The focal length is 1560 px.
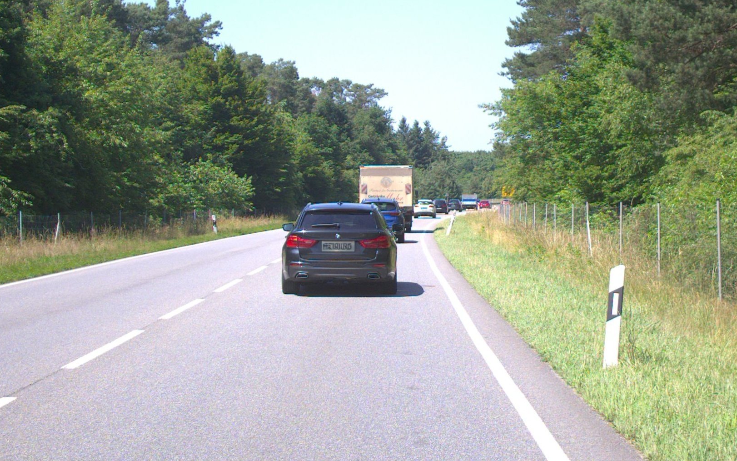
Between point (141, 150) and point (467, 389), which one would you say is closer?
point (467, 389)

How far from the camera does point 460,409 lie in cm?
1140

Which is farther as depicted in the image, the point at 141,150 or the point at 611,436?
the point at 141,150

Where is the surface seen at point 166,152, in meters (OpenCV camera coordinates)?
(-9.72, -3.72, 74.83)

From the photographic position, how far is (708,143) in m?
46.1

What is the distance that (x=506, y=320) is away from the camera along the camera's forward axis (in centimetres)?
1972

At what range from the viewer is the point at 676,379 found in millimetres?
12133

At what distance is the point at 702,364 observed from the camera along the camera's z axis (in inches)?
541

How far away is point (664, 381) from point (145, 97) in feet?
190

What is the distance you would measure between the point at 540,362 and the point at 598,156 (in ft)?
177

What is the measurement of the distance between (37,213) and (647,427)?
43.1 m

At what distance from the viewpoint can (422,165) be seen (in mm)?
73469

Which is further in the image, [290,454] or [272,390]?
[272,390]

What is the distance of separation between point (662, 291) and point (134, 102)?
45.5 metres

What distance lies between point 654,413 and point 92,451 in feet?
12.1

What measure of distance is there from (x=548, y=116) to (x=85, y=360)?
178ft

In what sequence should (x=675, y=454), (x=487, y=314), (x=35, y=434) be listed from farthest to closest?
(x=487, y=314)
(x=35, y=434)
(x=675, y=454)

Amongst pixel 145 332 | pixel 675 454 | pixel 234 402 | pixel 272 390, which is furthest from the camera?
pixel 145 332

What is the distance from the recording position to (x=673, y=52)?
42.1m

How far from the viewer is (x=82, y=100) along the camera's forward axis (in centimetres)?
5862

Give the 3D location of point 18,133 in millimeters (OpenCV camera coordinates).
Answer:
(-11254, -3106, 50150)

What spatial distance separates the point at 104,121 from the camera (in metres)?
64.0

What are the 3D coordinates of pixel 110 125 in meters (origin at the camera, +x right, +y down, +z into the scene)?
(-10.61, -4.29, 64.13)
